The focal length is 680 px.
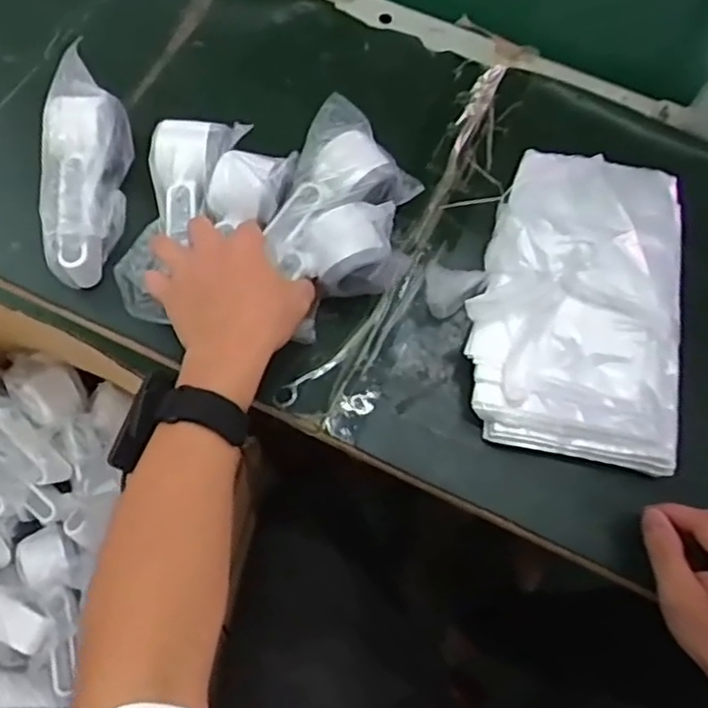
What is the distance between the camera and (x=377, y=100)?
653mm

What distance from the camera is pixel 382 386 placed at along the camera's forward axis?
0.538m

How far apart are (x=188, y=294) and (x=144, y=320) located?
9.5 cm

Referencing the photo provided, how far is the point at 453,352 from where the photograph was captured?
21.44 inches

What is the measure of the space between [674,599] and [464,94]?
0.468 meters

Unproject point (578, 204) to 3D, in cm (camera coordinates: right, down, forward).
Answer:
(18.4, -12.2, 55.6)

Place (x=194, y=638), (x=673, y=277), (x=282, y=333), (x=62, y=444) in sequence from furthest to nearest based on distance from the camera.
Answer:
(x=62, y=444) → (x=673, y=277) → (x=282, y=333) → (x=194, y=638)

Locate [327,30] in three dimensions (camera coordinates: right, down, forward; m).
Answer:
(-0.026, -0.324, 0.682)

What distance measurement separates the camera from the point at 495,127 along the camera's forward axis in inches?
24.19

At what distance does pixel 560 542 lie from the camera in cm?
50.5

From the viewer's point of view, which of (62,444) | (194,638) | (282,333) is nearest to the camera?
(194,638)

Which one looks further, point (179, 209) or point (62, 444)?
point (62, 444)

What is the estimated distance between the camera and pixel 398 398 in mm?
537

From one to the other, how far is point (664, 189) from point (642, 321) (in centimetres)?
12.0

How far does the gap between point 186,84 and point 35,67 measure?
14.3cm

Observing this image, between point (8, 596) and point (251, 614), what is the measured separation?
0.265 meters

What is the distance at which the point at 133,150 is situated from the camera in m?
0.601

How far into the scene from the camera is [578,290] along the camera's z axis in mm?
522

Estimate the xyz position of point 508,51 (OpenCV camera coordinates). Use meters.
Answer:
(0.152, -0.298, 0.668)

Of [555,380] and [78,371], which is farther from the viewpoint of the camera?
[78,371]

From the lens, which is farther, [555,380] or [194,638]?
[555,380]

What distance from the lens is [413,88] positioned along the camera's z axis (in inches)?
25.75

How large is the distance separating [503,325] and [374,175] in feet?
0.515
